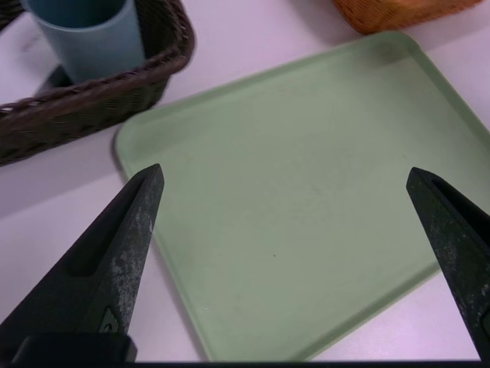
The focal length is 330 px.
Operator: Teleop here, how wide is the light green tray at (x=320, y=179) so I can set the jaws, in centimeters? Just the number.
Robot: 27.5
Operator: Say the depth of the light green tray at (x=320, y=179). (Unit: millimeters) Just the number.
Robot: 336
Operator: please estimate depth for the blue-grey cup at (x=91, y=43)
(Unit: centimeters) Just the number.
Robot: 23.2
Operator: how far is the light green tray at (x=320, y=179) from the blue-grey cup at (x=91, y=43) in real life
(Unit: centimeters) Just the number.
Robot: 23.0
